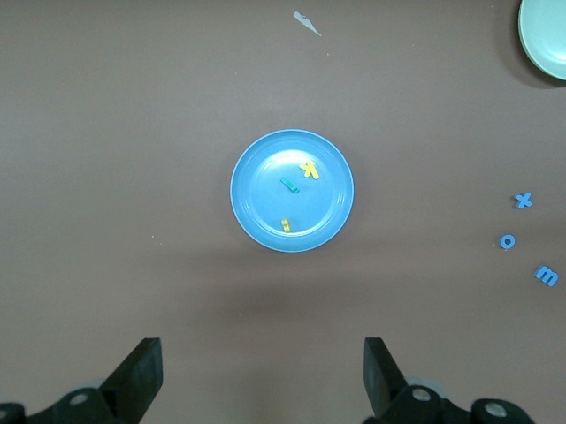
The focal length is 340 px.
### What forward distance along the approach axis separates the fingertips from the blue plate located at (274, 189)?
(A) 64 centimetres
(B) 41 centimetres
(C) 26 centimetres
(B) 41 centimetres

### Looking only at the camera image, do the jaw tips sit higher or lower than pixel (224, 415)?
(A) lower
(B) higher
(B) higher

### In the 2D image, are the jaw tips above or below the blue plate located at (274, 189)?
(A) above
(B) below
(B) below

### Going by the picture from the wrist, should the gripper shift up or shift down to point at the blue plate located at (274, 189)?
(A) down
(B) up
(B) up

